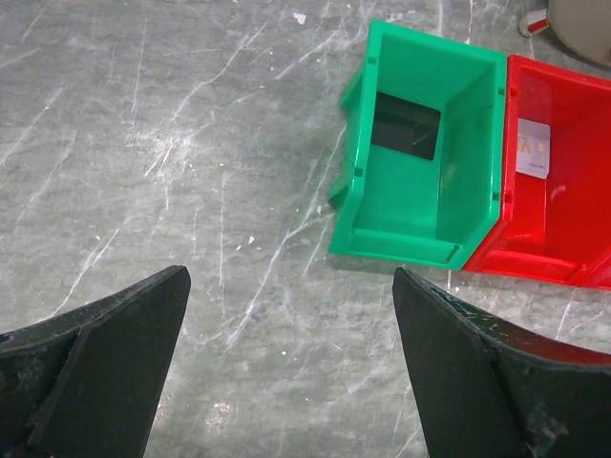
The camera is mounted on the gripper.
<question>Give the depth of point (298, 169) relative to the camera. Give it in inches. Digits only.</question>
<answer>13.6</answer>
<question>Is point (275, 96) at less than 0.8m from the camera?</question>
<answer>Yes</answer>
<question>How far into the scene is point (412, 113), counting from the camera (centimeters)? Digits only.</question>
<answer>36.8</answer>
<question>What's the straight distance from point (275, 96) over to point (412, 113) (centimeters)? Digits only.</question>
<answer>13.6</answer>
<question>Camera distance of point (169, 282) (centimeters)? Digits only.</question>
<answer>12.9</answer>
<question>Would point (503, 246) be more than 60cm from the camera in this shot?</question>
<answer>No</answer>
